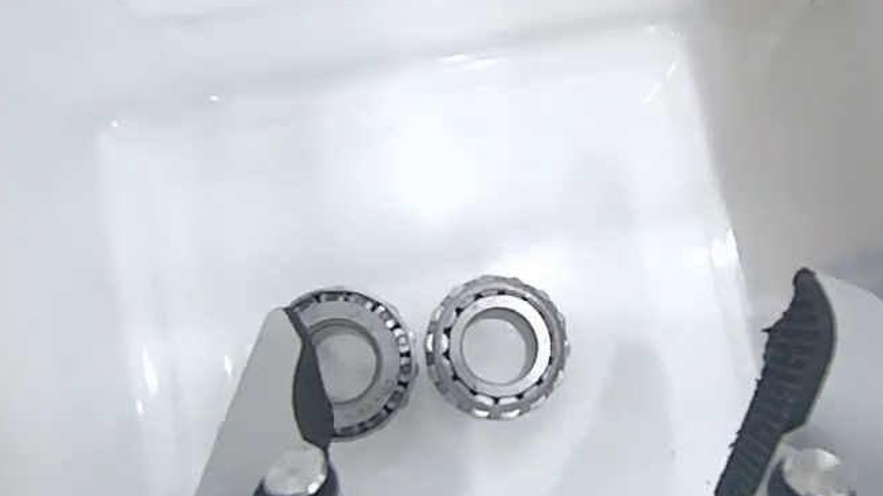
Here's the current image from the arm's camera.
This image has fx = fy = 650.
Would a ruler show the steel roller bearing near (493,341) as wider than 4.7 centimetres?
no
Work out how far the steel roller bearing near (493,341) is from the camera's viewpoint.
Roughly 17.5 centimetres.
